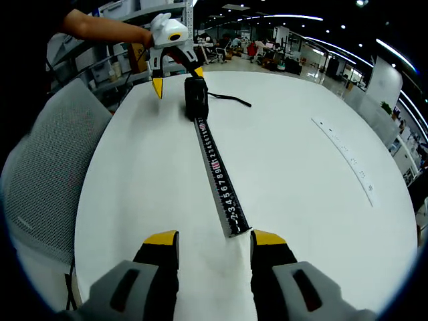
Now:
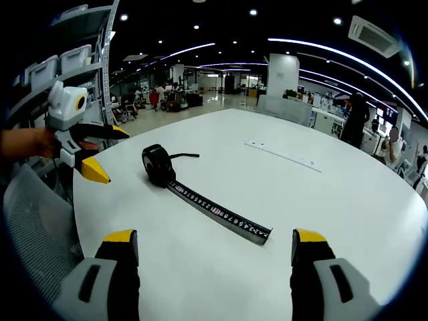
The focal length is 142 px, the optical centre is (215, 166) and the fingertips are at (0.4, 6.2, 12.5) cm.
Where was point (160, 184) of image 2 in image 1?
[190, 116]
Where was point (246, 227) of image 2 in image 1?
[228, 202]
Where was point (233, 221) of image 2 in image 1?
[221, 186]
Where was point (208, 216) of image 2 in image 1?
[205, 166]
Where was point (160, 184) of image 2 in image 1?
[189, 116]
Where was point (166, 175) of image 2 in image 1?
[198, 109]
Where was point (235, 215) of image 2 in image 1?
[228, 180]
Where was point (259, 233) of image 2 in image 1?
[235, 220]
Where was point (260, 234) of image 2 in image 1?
[235, 223]
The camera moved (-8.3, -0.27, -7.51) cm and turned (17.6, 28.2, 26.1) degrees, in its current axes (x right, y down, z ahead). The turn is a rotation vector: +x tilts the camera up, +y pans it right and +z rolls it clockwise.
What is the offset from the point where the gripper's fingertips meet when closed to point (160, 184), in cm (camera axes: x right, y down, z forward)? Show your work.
Match in image 1: (190, 116)
Lens distortion: small
Without the rotation = (190, 116) rotated by (-17.6, -28.2, -26.1) degrees = (94, 192)
Shift in x = 94 - 160 = -66 px
Pixels from centre = 94 - 215 = -121 px
Depth = (focal length * move right - pixels from centre * move ahead) / shift = (142 * (-8.3) - (-121) * (-7.51)) / (-66) = (-1178.6 - 908.71) / (-66) = -2087.31 / (-66) = 31.6 cm
Right of the camera ≈ -13.0 cm
Down from the camera ≈ 4.3 cm
From the fingertips = (right, down, depth) - fingertips = (-13.0, 4.3, 31.6) - (0.4, 6.2, 12.5) = (-13.4, -1.9, 19.1) cm
Between the fingers? no
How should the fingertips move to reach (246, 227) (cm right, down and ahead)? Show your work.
Match in image 1: (228, 202)
Lens distortion: small
Without the rotation = (228, 202) rotated by (-17.6, -28.2, -26.1) degrees = (184, 263)
Shift in x = 184 - 246 = -62 px
Pixels from centre = 184 - 215 = -31 px
Depth = (focal length * move right - pixels from centre * move ahead) / shift = (142 * (-8.3) - (-31) * (-7.51)) / (-62) = (-1178.6 - 232.81) / (-62) = -1411.41 / (-62) = 22.8 cm
Right of the camera ≈ 5.4 cm
Down from the camera ≈ 10.5 cm
From the fingertips = (right, down, depth) - fingertips = (5.4, 10.5, 22.8) - (0.4, 6.2, 12.5) = (5.0, 4.3, 10.3) cm
Between the fingers? no
